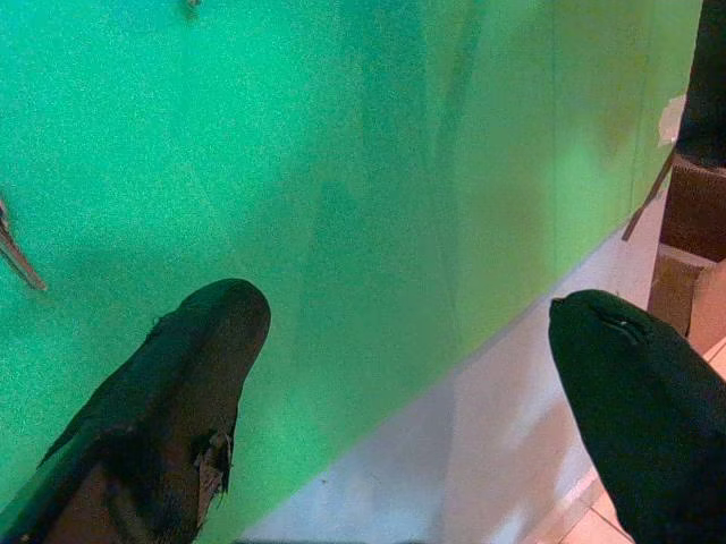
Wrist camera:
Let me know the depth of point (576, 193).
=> 14.5 inches.
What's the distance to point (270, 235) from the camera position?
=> 8.5 inches.
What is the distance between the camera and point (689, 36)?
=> 15.5 inches.
